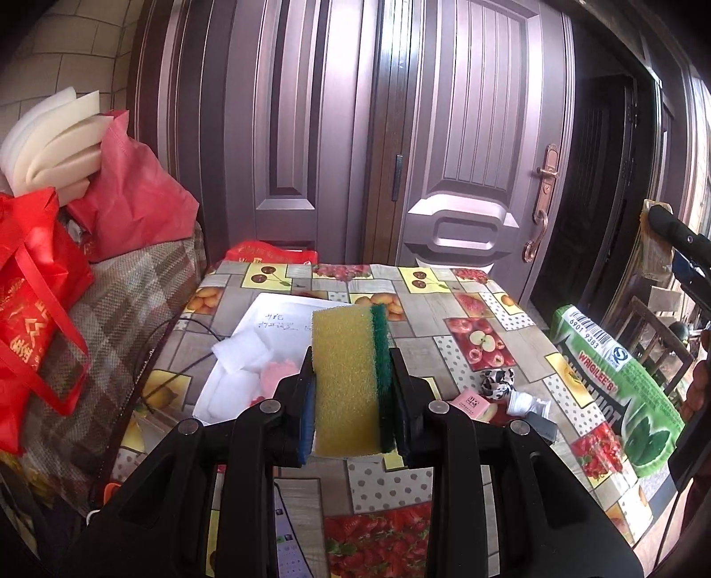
Query: camera to pixel 202,414 distance pls
Result: 0.304 m
Query: Depth reading at pixel 254,163?
Result: 0.817 m
Query: how far pixel 200,321 from pixel 254,163
Result: 0.592 m
Query: What depth does the camera see pixel 540,295 at?
Result: 1.966 m
Query: How far off is pixel 413,301 from whoever took this picture?
Result: 0.650 m
Query: how far pixel 437,439 from pixel 202,414
Result: 0.349 m
Query: Of the two, pixel 200,321 and pixel 437,439, which one is farther back?
Result: pixel 200,321
Query: Tell me the distance from the camera to pixel 522,296.
Result: 1.191 m
